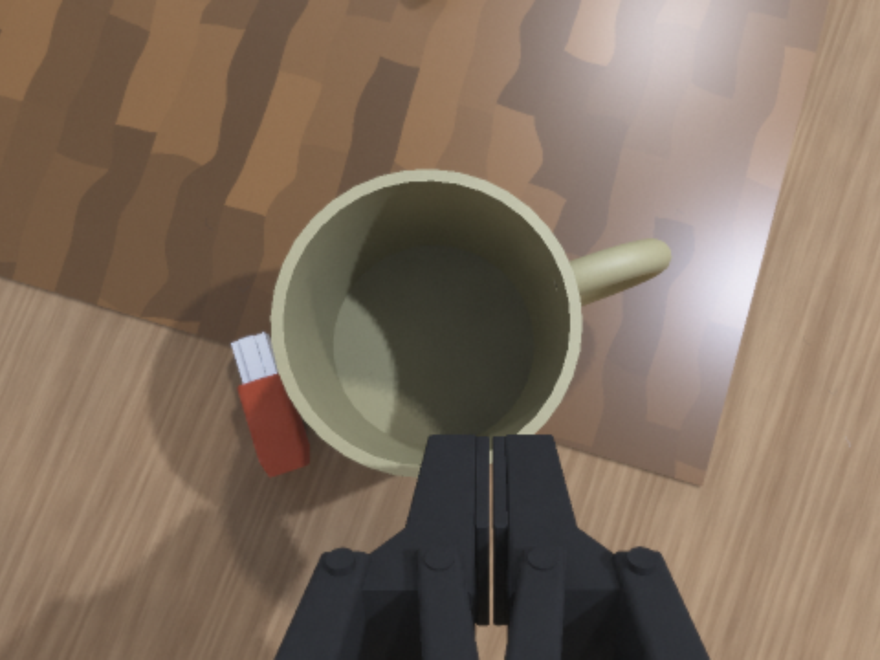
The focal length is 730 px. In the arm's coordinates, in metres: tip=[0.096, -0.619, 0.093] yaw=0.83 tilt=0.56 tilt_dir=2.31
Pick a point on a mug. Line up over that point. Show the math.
Mug: pixel (435, 314)
Where the gripper would land: (473, 447)
Offset right in the picture ≈ -0.013 m
Offset up in the picture ≈ 0.047 m
Picture right, in the arm's axes = (cos(yaw), sin(yaw)) = (cos(0.83), sin(0.83)) = (0.675, 0.738)
Picture up, in the arm's axes = (-sin(yaw), cos(yaw)) = (-0.738, 0.675)
Move = offset right * picture right + offset up * picture up = -0.013 * (0.675, 0.738) + 0.047 * (-0.738, 0.675) = (-0.043, 0.022) m
Goal = tip + move = (0.096, -0.619) + (-0.043, 0.022) = (0.053, -0.597) m
Distance to move = sqrt((-0.043)^2 + 0.022^2) = 0.048 m
Already lined up (within 0.02 m)? 0.048 >= 0.02, so no
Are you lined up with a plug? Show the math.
Plug: pixel (270, 407)
Where the gripper would land: (473, 447)
Offset right in the picture ≈ -0.068 m
Offset up in the picture ≈ 0.015 m
Picture right, in the arm's axes = (cos(yaw), sin(yaw)) = (cos(0.83), sin(0.83)) = (0.675, 0.738)
Picture up, in the arm's axes = (-sin(yaw), cos(yaw)) = (-0.738, 0.675)
Move = offset right * picture right + offset up * picture up = -0.068 * (0.675, 0.738) + 0.015 * (-0.738, 0.675) = (-0.057, -0.040) m
Goal = tip + move = (0.096, -0.619) + (-0.057, -0.040) = (0.039, -0.659) m
Distance to move = sqrt((-0.057)^2 + (-0.040)^2) = 0.070 m
Lined up (within 0.02 m)? 0.070 >= 0.02, so no
